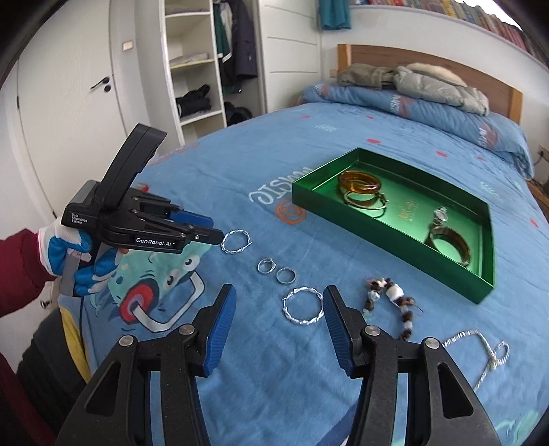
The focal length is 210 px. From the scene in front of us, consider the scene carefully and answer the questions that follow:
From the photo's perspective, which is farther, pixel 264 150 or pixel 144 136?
pixel 264 150

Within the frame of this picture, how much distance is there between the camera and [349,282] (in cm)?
20.5

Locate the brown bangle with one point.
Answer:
[449,244]

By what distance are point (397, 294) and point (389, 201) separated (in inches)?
7.08

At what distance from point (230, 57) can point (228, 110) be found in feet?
1.386

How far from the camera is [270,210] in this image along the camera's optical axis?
1.000 feet

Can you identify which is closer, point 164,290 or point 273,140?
point 164,290

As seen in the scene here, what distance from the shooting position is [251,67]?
3.662 feet

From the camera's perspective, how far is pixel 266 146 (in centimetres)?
52.2

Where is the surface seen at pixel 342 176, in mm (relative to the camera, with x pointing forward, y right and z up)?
(339, 107, 98)

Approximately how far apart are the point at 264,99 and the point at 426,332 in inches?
63.80

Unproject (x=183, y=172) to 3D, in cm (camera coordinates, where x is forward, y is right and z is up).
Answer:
(46.9, -23.9, 15.4)

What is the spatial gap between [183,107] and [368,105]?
3.722 feet

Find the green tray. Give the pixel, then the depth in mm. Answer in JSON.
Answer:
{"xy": [384, 236], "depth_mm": 223}

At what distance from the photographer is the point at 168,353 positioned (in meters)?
0.055

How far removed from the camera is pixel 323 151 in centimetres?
46.8

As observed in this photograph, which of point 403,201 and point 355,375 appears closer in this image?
point 355,375

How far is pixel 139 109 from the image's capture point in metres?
1.130

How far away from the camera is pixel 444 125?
29.66 inches
